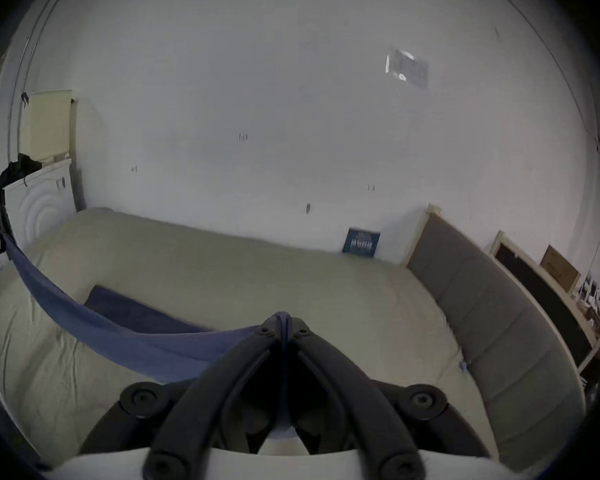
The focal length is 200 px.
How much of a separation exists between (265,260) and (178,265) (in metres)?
0.35

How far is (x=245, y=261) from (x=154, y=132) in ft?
2.61

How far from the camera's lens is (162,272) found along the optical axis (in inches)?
22.68

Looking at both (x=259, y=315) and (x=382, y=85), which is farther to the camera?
(x=382, y=85)

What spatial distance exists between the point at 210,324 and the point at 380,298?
581 mm

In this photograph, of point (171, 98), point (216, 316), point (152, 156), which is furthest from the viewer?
point (152, 156)

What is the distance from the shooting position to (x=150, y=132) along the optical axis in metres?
0.70

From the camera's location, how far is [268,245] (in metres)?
0.91

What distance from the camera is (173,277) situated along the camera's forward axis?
0.57 metres

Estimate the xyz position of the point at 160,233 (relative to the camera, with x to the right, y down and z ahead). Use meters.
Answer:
(-0.669, -0.028, 0.797)

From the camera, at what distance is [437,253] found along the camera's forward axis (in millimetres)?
732

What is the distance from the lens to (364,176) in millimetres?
838

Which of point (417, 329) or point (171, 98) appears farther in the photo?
point (171, 98)

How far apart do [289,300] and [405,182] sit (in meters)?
0.75

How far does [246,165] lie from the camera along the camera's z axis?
81.0 cm

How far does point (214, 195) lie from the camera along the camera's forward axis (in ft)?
2.85

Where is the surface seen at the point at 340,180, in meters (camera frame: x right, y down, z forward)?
(0.183, -0.265, 0.848)

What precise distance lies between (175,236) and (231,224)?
0.28m

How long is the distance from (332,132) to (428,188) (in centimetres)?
55.6

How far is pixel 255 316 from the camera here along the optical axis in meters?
0.53

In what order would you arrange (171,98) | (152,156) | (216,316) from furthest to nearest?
(152,156), (171,98), (216,316)

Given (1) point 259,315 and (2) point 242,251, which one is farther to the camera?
(2) point 242,251

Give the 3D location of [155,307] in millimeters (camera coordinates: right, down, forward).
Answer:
(-410, 200, 447)
